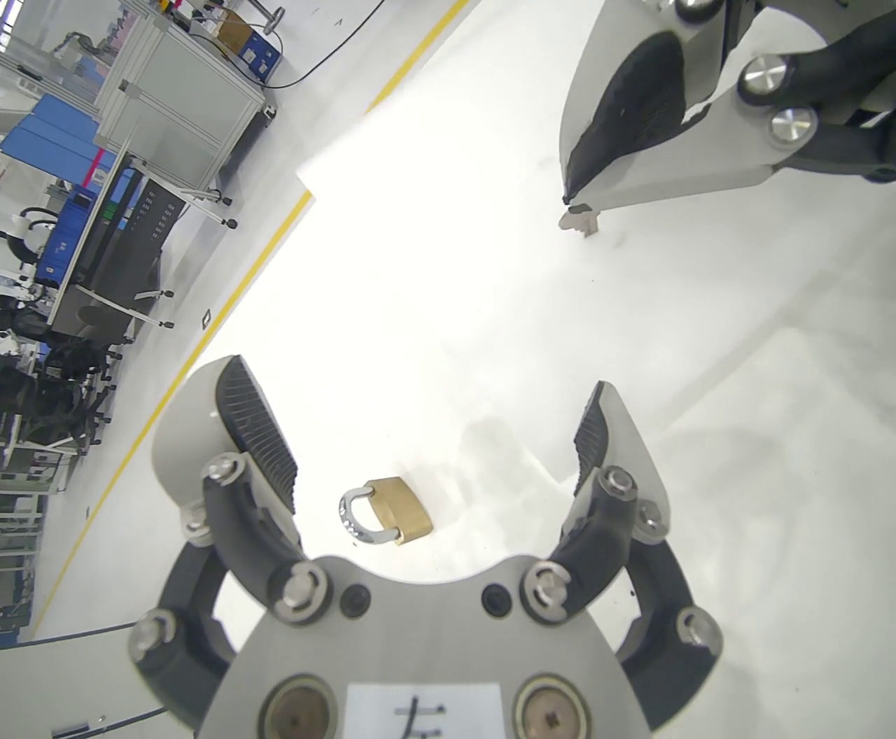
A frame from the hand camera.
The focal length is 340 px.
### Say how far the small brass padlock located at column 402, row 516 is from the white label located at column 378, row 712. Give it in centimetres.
16.9 centimetres

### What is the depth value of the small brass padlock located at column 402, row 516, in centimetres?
21.0 centimetres

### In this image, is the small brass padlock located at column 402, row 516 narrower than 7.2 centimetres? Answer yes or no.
yes

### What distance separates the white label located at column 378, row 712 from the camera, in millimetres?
47 millimetres

